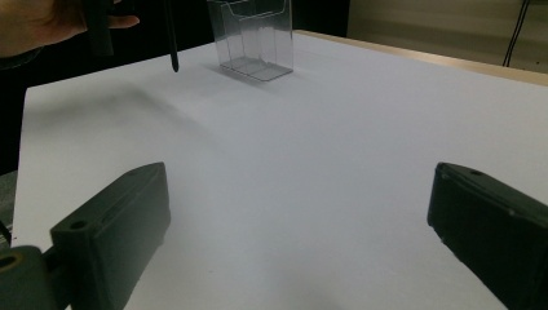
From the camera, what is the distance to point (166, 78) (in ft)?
1.49

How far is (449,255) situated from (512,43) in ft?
4.63

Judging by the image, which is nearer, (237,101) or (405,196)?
(405,196)

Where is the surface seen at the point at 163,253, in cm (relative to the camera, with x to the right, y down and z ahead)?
(-7.1, 6.4, 18.1)

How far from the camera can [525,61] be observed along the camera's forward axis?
3.763 ft

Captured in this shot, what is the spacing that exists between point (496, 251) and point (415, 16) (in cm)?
153.7

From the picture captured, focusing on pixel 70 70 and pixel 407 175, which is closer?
pixel 407 175

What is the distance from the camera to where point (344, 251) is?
0.17 meters

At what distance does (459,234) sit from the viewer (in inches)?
2.93

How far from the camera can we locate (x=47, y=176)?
0.862 feet

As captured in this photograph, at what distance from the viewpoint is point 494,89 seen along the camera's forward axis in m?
0.32

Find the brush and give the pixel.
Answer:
(171, 39)

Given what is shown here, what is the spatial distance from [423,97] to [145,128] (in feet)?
1.05

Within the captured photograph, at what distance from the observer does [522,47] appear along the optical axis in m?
1.13

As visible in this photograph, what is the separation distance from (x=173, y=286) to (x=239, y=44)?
32.8cm

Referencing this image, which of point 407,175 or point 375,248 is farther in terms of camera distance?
point 407,175

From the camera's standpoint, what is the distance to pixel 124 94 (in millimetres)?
411

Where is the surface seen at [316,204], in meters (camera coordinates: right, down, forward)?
(0.031, 0.036, 0.202)
